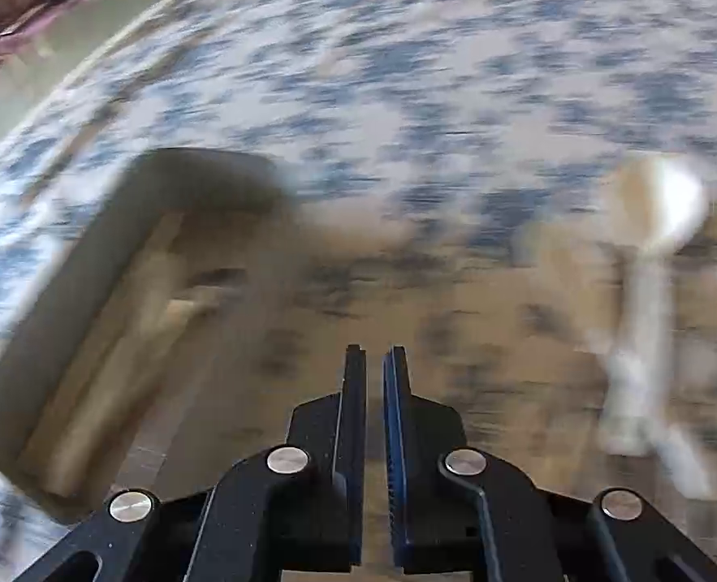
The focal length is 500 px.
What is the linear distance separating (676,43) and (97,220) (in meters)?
0.51

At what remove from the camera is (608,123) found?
0.31 meters

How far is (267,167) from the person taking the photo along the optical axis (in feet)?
0.87

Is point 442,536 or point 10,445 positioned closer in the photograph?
point 442,536

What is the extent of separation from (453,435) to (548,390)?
0.458ft

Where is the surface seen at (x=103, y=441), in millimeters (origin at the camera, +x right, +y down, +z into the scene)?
(-135, 83, 234)

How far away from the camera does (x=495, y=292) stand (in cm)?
24.9

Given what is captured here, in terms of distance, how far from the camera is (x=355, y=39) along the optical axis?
17.04 inches

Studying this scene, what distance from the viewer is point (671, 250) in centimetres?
24.1

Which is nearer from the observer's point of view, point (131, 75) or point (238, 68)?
point (238, 68)

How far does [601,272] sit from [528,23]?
0.991 ft

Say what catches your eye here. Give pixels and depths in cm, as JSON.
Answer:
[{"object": "floral tablecloth", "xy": [457, 83], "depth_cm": 36.4}]

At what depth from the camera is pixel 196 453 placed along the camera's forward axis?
0.22 meters

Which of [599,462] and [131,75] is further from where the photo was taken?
[131,75]

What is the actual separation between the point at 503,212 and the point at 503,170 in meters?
0.04

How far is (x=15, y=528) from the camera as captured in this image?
0.21 metres

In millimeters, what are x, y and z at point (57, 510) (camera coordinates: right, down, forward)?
(-150, 113, 200)

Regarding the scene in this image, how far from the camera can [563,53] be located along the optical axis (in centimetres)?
37.1
